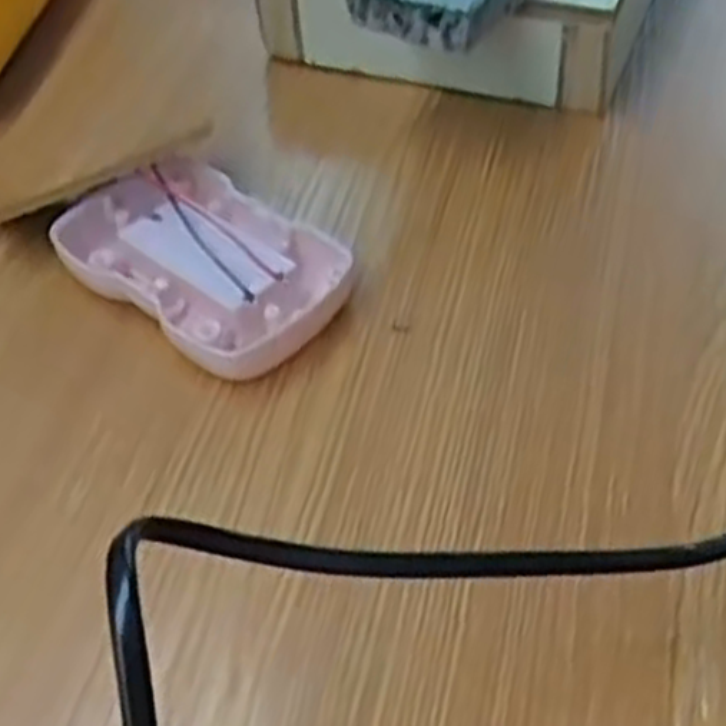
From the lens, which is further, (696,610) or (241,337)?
(241,337)

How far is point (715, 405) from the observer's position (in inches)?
11.91

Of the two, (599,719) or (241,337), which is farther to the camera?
(241,337)

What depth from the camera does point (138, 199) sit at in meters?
0.356

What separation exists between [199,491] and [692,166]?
21.1 centimetres

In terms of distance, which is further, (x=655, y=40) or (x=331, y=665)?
(x=655, y=40)

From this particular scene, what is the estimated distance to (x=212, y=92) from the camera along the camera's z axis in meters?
0.502

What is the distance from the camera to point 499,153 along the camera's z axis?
0.384 meters

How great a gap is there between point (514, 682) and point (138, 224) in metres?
0.183

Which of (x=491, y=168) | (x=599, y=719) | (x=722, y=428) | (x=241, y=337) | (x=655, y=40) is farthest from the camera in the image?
(x=655, y=40)

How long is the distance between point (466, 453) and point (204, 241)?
10.3cm

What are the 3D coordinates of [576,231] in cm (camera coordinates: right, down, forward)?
(6.9, -4.3, 36.0)

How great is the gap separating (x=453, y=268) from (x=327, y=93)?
0.380 feet

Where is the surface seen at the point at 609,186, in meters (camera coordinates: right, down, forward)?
(0.084, -0.060, 0.377)

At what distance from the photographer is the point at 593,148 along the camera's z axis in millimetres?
386

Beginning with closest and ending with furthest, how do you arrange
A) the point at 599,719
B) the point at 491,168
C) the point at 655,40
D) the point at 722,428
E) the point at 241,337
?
the point at 599,719 < the point at 722,428 < the point at 241,337 < the point at 491,168 < the point at 655,40

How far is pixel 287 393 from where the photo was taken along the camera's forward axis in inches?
12.58

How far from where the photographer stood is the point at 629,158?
38.6 centimetres

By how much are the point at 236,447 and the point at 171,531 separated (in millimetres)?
88

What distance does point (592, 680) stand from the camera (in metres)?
0.247

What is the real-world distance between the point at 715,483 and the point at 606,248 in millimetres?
93

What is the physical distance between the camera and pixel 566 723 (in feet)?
0.796

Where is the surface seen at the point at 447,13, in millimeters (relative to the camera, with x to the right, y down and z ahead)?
(26, -108, 343)
